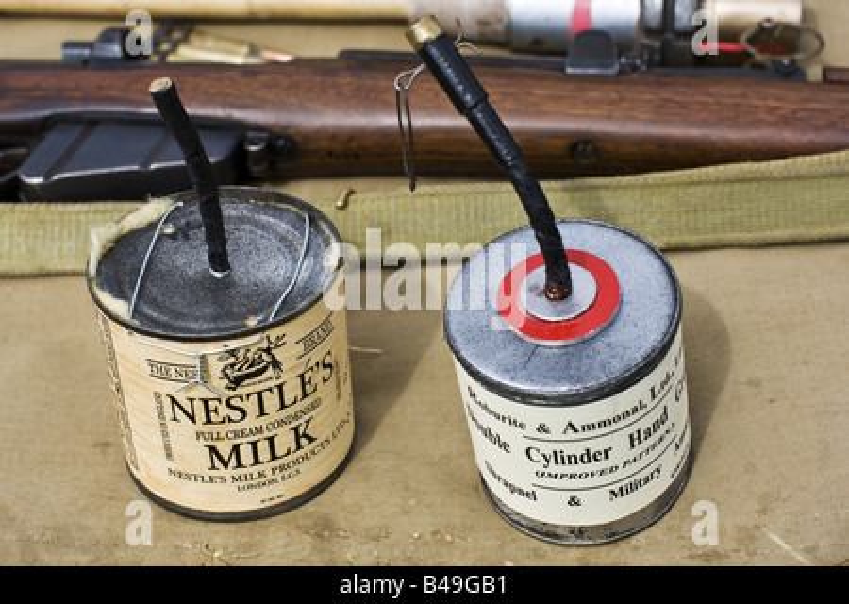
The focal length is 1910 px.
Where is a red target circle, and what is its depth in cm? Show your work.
Location: (566, 325)
Edges: (499, 308), (619, 293)
Span in pixels = √((619 - 499)² + (308 - 293)²) = 121 px
Actual span ≈ 3.6 cm
Distance from the camera = focal length × actual span / span in pixels = 1910 × 3.6 / 121 = 56.8 cm
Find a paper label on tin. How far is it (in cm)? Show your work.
Location: (234, 412)
Edges: (119, 421), (351, 402)
Span in pixels = √((351 - 119)² + (421 - 402)²) = 233 px
Actual span ≈ 7.3 cm
Distance from the camera = focal length × actual span / span in pixels = 1910 × 7.3 / 233 = 59.8 cm
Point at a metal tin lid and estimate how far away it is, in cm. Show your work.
Location: (253, 278)
Edges: (93, 291), (338, 244)
Span in pixels = √((338 - 93)² + (291 - 244)²) = 249 px
Actual span ≈ 7.8 cm
Distance from the camera = focal length × actual span / span in pixels = 1910 × 7.8 / 249 = 59.8 cm
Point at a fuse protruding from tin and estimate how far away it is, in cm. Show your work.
Location: (495, 144)
Edges: (423, 19), (570, 295)
Span in pixels = √((570 - 423)² + (295 - 19)²) = 313 px
Actual span ≈ 8.9 cm
Distance from the camera = focal length × actual span / span in pixels = 1910 × 8.9 / 313 = 54.3 cm
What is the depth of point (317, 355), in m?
0.595
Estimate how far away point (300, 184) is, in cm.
77.3
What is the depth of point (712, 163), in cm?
72.3
